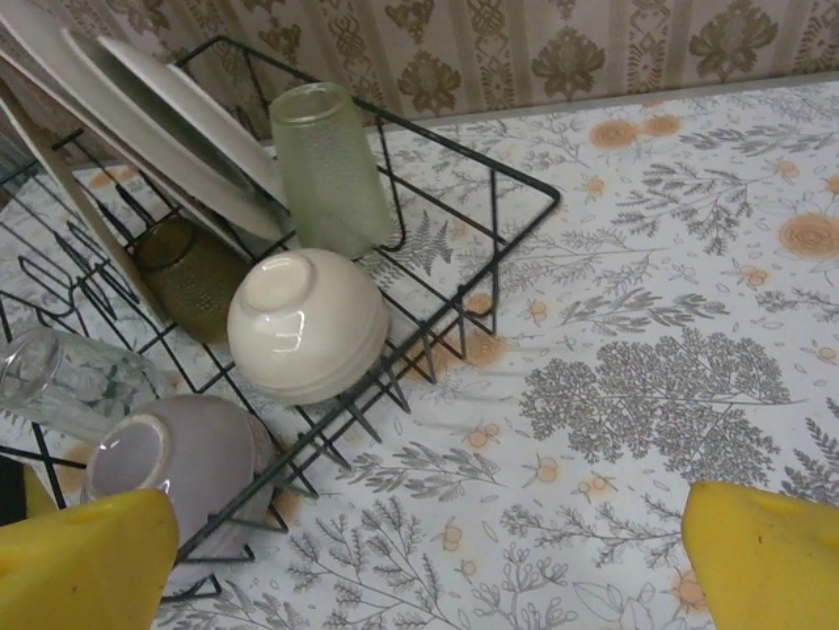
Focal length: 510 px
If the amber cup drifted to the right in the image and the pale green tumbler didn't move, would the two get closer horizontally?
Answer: yes
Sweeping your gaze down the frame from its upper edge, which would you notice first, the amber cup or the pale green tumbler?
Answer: the pale green tumbler
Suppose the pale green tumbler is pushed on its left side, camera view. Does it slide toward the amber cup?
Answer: no
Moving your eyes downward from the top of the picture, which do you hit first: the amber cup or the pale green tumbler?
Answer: the pale green tumbler
